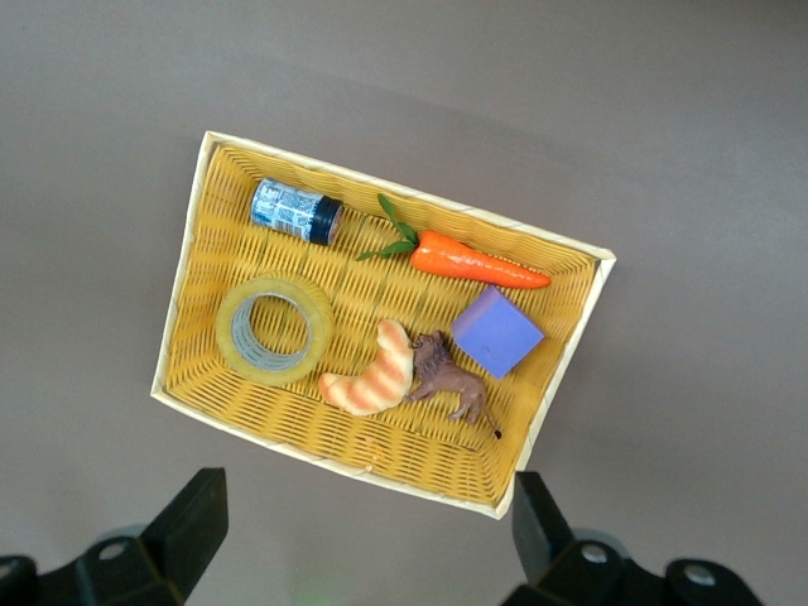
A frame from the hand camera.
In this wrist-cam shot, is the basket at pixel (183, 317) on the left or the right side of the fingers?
Left.
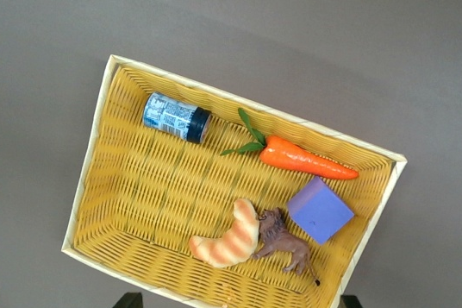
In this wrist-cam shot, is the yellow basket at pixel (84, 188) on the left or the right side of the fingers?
Left.
